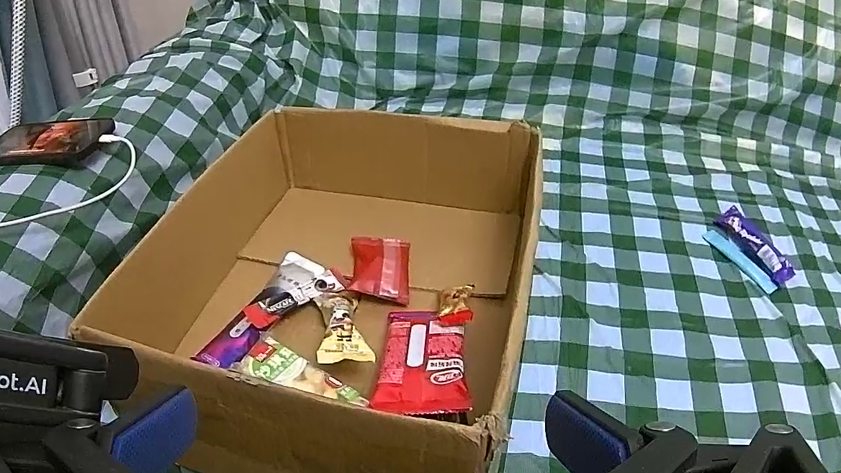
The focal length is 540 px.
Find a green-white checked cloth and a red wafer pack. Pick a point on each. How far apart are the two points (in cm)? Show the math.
Green-white checked cloth: at (706, 37), depth ≈ 60.7 cm
Red wafer pack: at (378, 258), depth ≈ 47.9 cm
Difference across the image ≈ 56.5 cm
Depth difference = 60.7 − 47.9 = 12.8 cm
Straight-line distance = √(difference across the image² + depth difference²) = √(56.5² + 12.8²) = 57.9 cm
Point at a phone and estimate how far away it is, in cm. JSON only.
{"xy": [58, 141], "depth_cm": 46.7}
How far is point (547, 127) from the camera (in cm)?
71.0
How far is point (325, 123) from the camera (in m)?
0.548
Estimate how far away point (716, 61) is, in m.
0.615
